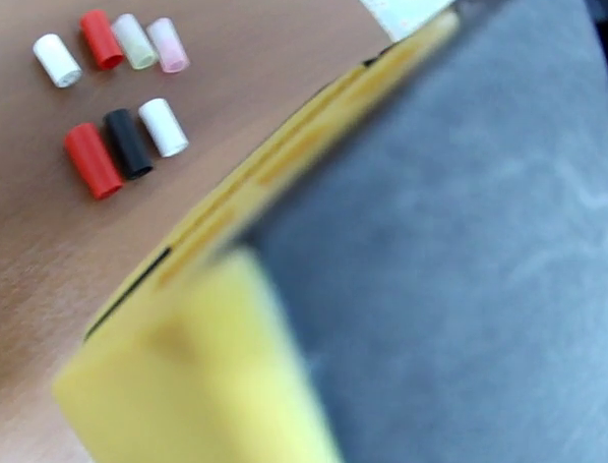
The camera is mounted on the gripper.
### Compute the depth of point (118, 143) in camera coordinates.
20.3 centimeters

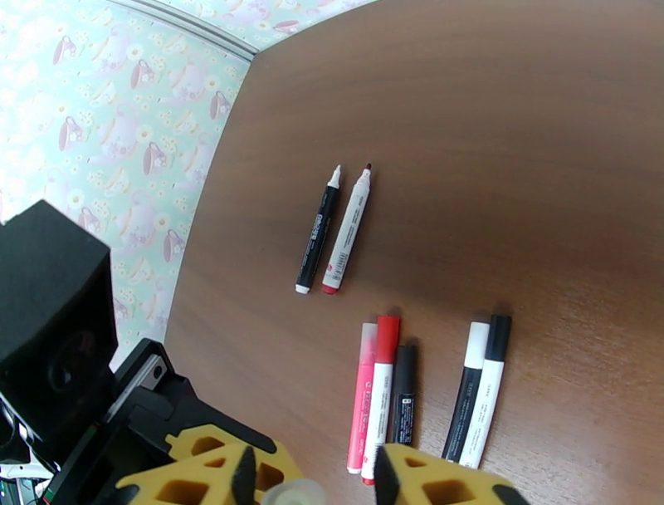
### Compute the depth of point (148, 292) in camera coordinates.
66.4 centimeters

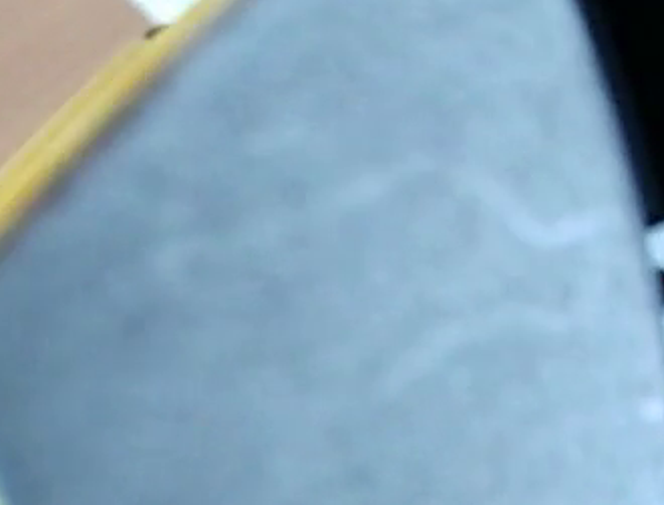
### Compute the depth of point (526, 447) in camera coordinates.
3.4 centimeters

